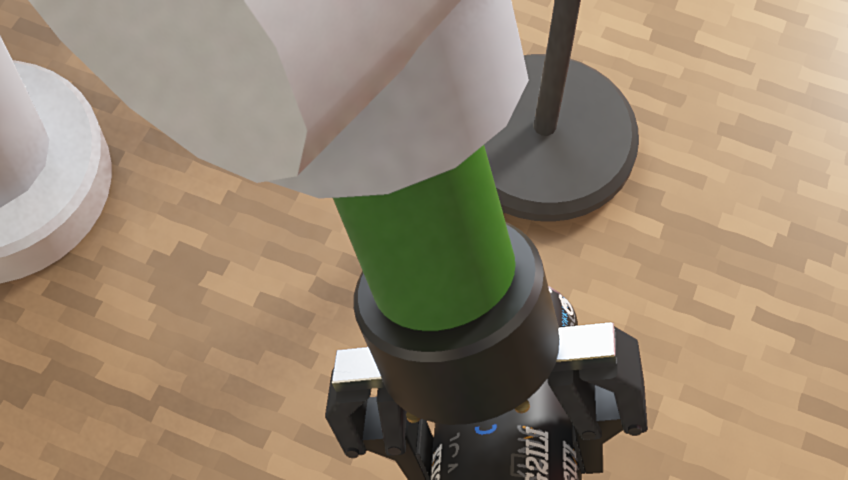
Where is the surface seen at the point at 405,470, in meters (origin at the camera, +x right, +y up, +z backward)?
(-0.007, -0.081, -0.415)

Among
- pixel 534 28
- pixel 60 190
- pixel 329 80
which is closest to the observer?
pixel 329 80

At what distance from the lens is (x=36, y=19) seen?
0.732 meters

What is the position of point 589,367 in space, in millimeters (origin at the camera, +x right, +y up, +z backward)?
(52, -40, -369)

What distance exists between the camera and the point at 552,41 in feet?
2.011

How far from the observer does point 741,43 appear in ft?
2.402

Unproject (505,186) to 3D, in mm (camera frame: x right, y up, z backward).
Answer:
(46, 30, -661)

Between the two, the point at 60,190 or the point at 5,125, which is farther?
the point at 60,190

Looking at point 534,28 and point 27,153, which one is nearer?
point 27,153

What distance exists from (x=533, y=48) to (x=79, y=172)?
28.2 centimetres

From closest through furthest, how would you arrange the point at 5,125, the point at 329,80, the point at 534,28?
the point at 329,80 < the point at 5,125 < the point at 534,28

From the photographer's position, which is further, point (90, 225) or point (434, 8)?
point (90, 225)

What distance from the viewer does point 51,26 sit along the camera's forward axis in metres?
0.276

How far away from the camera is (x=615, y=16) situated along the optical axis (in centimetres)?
74.0

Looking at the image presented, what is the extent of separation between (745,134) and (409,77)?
486 millimetres

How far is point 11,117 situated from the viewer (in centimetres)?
59.3

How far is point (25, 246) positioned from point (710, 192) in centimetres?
38.3

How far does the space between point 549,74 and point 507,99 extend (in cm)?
35.7

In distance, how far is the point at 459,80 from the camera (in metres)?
0.265

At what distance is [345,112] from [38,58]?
53.5 cm

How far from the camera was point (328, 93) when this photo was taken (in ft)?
0.726

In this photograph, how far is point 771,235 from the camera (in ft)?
2.199

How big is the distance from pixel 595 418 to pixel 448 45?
0.170 metres
